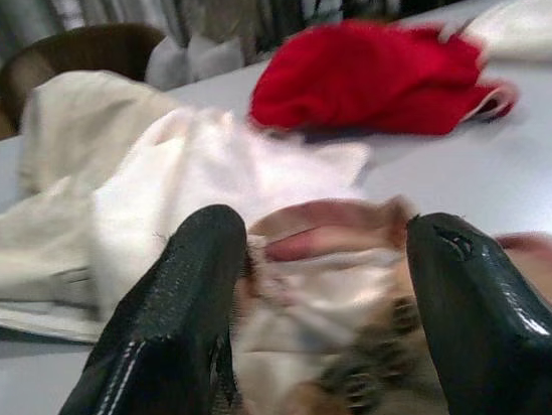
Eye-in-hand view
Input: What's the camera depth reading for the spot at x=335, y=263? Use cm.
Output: 12.2 centimetres
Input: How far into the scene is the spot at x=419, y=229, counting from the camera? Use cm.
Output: 9.0 centimetres
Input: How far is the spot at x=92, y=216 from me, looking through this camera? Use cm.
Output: 16.4 centimetres
